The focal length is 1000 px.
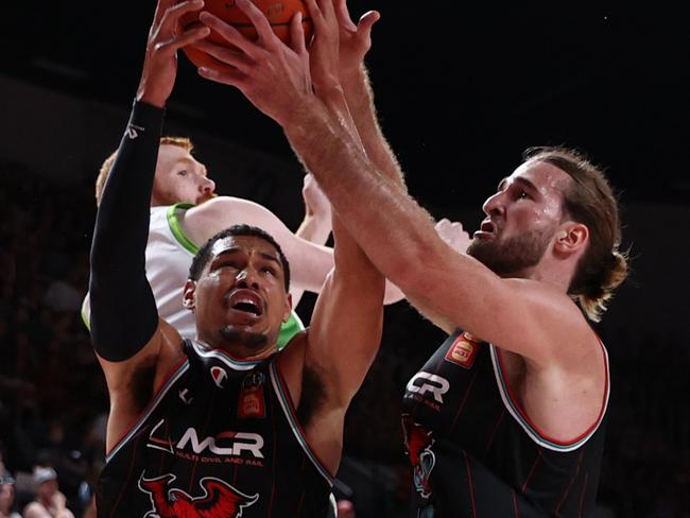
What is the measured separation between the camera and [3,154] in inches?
404

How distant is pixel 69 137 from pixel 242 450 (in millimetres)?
8921

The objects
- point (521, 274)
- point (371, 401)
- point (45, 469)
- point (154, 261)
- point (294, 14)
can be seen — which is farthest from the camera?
point (371, 401)

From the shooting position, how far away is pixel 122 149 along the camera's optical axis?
90.2 inches

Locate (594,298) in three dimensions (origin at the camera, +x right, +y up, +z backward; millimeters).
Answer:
(687, -109, -2740)

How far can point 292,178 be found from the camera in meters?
11.9

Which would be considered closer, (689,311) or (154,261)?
(154,261)

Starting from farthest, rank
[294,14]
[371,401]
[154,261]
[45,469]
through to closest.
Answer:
[371,401] → [45,469] → [154,261] → [294,14]

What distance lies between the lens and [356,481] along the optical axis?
9.52 meters

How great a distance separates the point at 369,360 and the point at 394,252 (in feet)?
1.48

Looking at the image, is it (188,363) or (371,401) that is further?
(371,401)

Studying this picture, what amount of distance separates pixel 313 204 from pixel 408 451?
1.63 metres

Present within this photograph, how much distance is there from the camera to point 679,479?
10.0 m

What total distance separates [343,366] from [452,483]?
0.38 m

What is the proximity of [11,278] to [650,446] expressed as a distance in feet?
21.9

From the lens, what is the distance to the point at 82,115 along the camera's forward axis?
35.1 ft

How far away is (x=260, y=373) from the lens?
8.13ft

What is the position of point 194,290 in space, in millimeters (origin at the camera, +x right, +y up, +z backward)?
(-423, -88, -2805)

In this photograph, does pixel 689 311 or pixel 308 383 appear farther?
pixel 689 311

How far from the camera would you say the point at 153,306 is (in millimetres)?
2412

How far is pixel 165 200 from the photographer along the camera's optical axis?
3.86m

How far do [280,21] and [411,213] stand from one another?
501 mm

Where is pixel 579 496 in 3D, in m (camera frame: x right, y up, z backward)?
(0.56, -0.57, -2.39)
